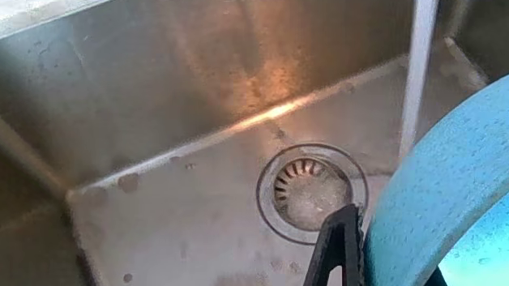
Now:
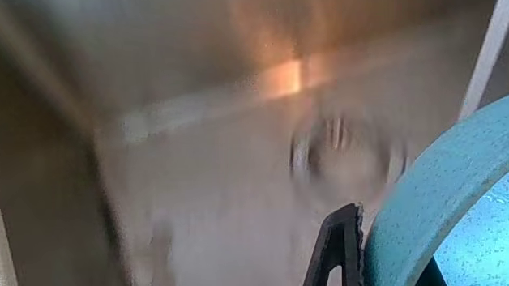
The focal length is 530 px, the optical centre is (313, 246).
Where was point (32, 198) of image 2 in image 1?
[5, 255]
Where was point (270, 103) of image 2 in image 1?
[235, 145]
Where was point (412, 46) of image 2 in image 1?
[365, 78]
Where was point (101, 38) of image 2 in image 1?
[64, 99]
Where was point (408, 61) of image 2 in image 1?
[363, 93]
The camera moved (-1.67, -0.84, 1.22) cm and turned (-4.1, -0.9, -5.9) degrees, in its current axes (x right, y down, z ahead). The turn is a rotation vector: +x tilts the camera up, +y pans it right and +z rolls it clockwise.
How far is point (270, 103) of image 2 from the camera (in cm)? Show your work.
Match in image 1: (235, 145)
Lens distortion: small
Without the rotation = (235, 145) rotated by (4.1, 0.9, 5.9) degrees = (255, 98)
Disparity in x = 255 - 270 = -15 px
Pixels from centre = 255 - 313 = -58 px
Depth = (focal length * move right - pixels from centre * move ahead) / disparity = (530 * (-1.67) - (-58) * 1.22) / (-15) = (-885.1 - (-70.76)) / (-15) = -814.34 / (-15) = 54.3 cm
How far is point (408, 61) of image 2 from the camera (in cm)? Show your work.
Match in image 1: (363, 93)
Lens distortion: small
Without the rotation = (363, 93) rotated by (4.1, 0.9, 5.9) degrees = (391, 57)
Disparity in x = 391 - 408 = -17 px
Pixels from centre = 391 - 313 = 78 px
Depth = (focal length * move right - pixels from centre * move ahead) / disparity = (530 * (-1.67) - 78 * 1.22) / (-17) = (-885.1 - 95.16) / (-17) = -980.26 / (-17) = 57.7 cm
